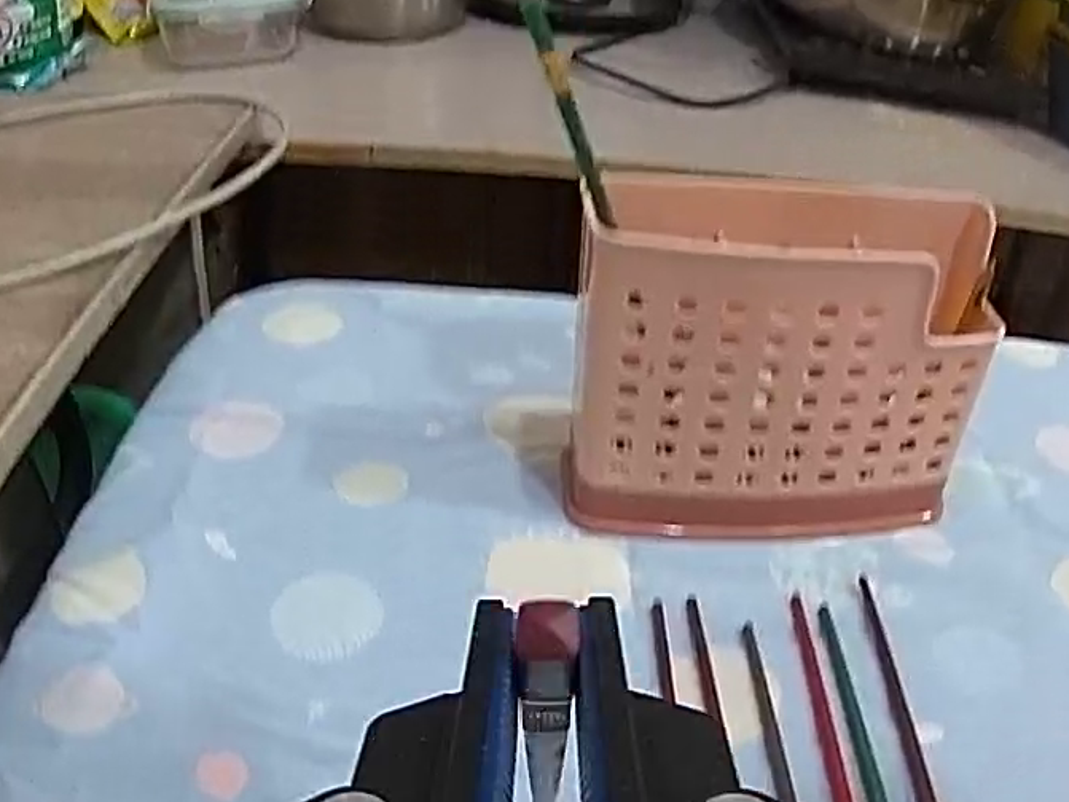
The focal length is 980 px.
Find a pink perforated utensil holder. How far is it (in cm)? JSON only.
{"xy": [767, 383], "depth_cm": 39.2}
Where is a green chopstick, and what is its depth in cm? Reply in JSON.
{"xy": [873, 786], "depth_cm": 32.1}
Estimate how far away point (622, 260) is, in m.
0.363
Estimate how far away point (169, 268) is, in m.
0.706
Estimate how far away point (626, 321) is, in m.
0.378
